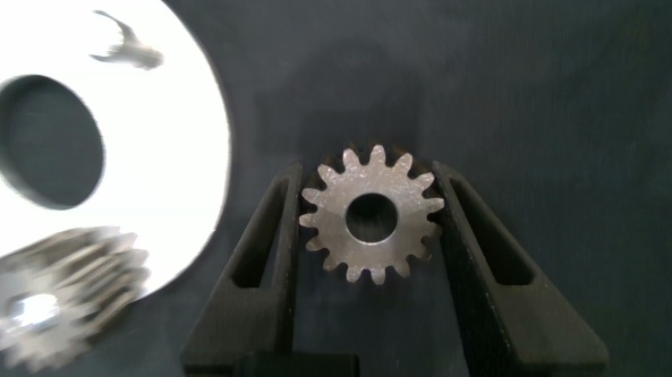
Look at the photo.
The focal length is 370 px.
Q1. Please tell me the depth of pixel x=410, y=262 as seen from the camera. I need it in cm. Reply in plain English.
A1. The camera sees pixel x=410, y=262 at a depth of 14.7 cm.

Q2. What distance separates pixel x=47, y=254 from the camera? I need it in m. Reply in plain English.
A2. The camera is separated from pixel x=47, y=254 by 0.123 m.

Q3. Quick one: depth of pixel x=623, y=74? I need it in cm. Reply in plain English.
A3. Along the camera's viewing axis, pixel x=623, y=74 is 12.8 cm out.

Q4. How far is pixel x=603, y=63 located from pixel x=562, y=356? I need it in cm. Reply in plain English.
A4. Pixel x=562, y=356 lies at a distance from pixel x=603, y=63 of about 11.0 cm.

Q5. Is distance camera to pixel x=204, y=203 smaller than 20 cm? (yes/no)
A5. yes

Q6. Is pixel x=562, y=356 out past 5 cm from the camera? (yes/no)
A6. yes

